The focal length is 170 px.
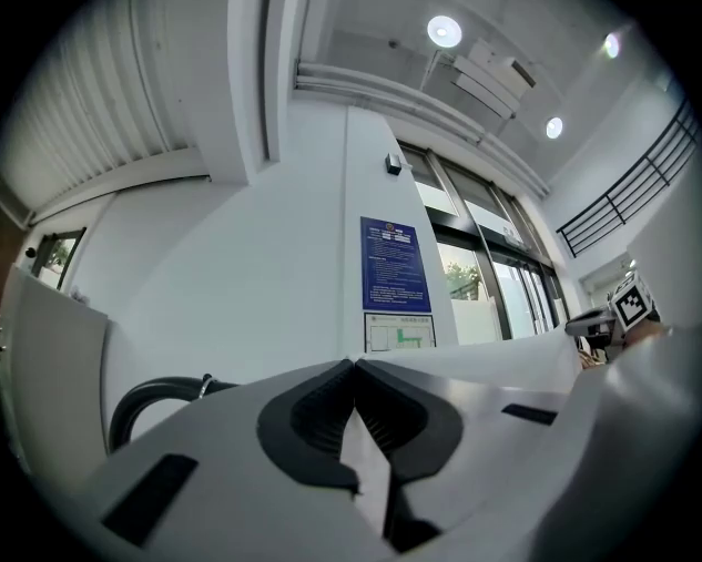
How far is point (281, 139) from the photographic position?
786 millimetres

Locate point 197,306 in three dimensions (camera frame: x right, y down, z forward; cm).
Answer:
(-54.7, 9.3, 47.4)

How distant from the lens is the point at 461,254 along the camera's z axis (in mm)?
1441

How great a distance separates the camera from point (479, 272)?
1388 millimetres

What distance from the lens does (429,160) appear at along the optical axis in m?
2.160

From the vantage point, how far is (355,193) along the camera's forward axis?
33.30 inches

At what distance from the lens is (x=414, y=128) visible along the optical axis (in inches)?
79.35

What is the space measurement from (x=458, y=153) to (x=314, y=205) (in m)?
3.299

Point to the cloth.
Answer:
(496,357)

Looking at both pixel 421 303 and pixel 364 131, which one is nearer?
pixel 421 303

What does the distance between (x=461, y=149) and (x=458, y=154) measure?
12.2 centimetres

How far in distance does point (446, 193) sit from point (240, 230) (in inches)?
90.60

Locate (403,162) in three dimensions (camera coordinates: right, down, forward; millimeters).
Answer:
(418, -955, 1147)

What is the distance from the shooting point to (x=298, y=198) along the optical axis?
75.9cm

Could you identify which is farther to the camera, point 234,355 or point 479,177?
point 479,177

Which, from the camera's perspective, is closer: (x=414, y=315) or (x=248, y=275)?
(x=248, y=275)

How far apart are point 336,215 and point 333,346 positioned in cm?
57.2

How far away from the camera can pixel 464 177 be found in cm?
256.3
